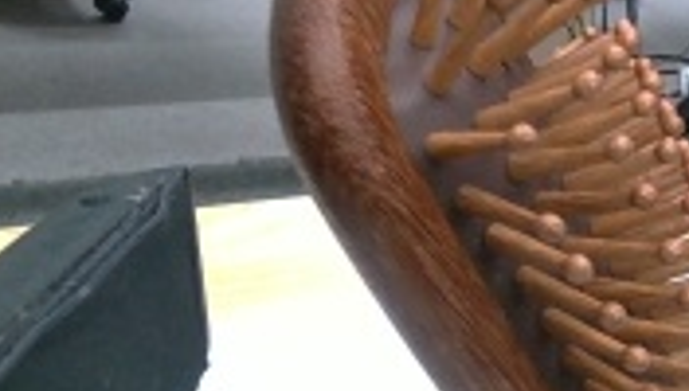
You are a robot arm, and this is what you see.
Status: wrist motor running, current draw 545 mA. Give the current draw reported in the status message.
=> 545 mA
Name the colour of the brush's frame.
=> The frame of the brush is reddish brown.
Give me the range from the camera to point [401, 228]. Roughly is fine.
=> 0.09 m
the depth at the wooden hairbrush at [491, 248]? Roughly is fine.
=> 0.09 m
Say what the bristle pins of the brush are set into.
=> The pins are set into a greyish cushion pad inside the brush's frame.
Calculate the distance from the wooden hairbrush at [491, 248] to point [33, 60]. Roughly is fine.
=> 1.73 m
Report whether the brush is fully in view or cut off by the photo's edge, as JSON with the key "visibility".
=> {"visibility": "cut off"}
